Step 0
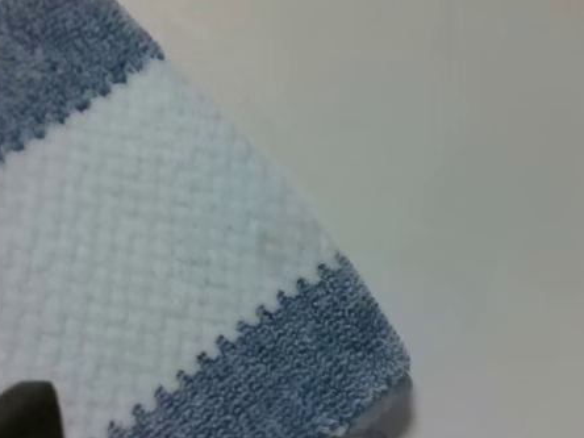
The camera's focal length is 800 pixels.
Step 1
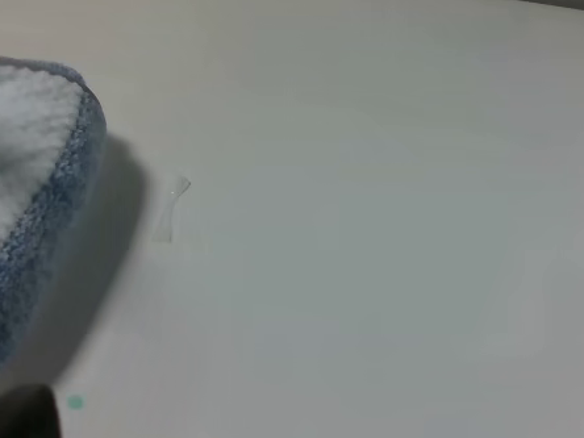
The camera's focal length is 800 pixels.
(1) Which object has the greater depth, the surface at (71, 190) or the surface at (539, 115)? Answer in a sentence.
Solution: Ranking the surface at (71, 190) and the surface at (539, 115) by depth, the farther comes out as the surface at (539, 115).
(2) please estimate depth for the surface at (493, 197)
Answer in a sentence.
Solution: The estimated depth of the surface at (493, 197) from the camera is 51.5 centimetres.
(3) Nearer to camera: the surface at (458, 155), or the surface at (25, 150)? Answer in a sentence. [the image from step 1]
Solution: Depth-wise, of the surface at (458, 155) and the surface at (25, 150), the nearer is the surface at (25, 150).
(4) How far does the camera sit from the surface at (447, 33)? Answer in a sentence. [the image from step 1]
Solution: The camera sees the surface at (447, 33) at a depth of 62.4 centimetres.
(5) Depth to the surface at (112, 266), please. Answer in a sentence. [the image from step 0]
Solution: The surface at (112, 266) sits 26.4 centimetres from the camera.
